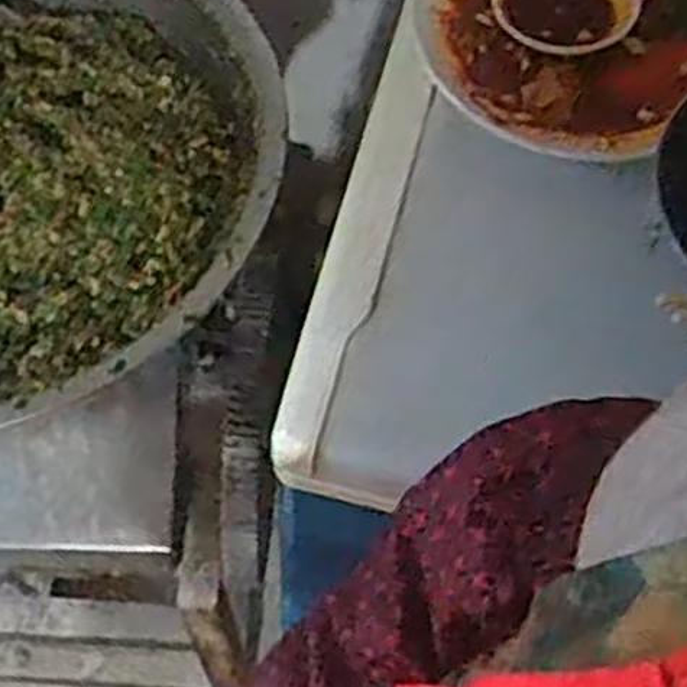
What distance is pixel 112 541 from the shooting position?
774mm

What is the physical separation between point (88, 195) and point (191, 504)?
1.000ft

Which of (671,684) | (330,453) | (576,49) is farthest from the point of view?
(576,49)

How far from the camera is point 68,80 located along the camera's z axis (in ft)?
2.569

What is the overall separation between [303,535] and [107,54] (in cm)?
36.6

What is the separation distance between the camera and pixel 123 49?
0.779m

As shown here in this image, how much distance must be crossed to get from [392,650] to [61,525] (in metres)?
0.421

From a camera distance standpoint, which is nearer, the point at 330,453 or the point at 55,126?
the point at 330,453

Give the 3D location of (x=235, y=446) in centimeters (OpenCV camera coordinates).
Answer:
(-8.4, 7.9, 86.7)

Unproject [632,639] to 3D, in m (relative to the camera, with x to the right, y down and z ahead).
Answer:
(0.066, 0.068, 0.265)

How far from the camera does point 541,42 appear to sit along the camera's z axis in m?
0.672

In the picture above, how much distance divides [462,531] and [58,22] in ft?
1.879

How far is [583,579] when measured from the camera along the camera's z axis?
28.8 centimetres

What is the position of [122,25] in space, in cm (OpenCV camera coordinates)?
(-15.9, -22.9, 78.8)

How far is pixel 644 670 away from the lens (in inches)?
10.23

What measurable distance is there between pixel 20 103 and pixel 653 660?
65.0cm

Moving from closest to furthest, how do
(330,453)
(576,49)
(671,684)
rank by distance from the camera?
(671,684), (330,453), (576,49)

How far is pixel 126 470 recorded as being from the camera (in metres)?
0.775

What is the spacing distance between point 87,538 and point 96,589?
335mm

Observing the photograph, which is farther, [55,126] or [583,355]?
[55,126]

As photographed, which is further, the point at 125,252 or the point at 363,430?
the point at 125,252

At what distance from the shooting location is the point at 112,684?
1.227m

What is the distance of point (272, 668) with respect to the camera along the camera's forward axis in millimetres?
465
